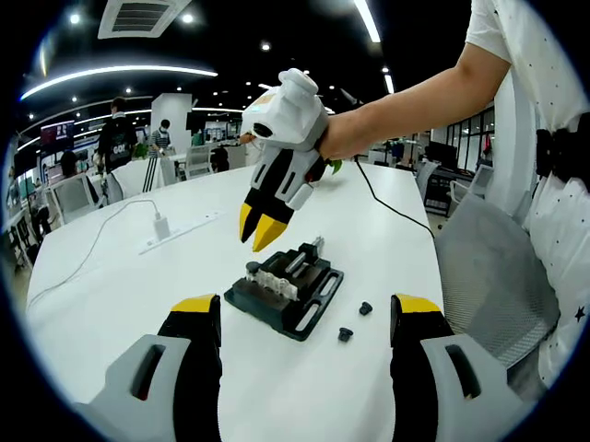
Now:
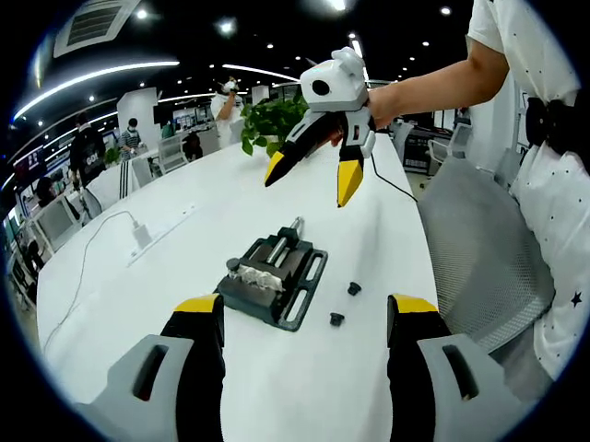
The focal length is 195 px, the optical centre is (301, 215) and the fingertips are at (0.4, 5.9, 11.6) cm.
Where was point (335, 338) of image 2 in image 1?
[342, 352]
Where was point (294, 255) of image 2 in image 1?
[312, 270]
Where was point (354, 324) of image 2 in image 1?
[362, 341]
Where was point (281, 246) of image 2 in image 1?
[300, 260]
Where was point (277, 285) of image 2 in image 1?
[292, 294]
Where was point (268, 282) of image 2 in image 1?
[284, 289]
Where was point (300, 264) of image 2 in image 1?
[317, 279]
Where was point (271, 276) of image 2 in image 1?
[288, 284]
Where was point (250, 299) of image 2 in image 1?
[263, 303]
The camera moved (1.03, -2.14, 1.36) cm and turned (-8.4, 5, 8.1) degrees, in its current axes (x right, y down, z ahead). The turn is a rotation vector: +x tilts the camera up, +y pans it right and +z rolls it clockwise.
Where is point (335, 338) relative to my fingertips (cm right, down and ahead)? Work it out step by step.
Same point in image 1: (342, 352)
Lens distortion: too large to triangulate
Depth ≈ 19.9 cm
Right of the camera ≈ 4.1 cm
Down from the camera ≈ 15.0 cm
Offset = (right, down, depth) - fingertips = (4.1, 15.0, 19.9) - (0.4, 5.9, 11.6) = (3.7, 9.1, 8.3) cm
Is that point where the fingertips would close? no
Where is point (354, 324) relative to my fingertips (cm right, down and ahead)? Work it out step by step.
Same point in image 1: (362, 341)
Lens distortion: too large to triangulate
Depth ≈ 21.4 cm
Right of the camera ≈ 6.7 cm
Down from the camera ≈ 14.0 cm
Offset = (right, down, depth) - fingertips = (6.7, 14.0, 21.4) - (0.4, 5.9, 11.6) = (6.3, 8.1, 9.8) cm
Is that point where the fingertips would close? no
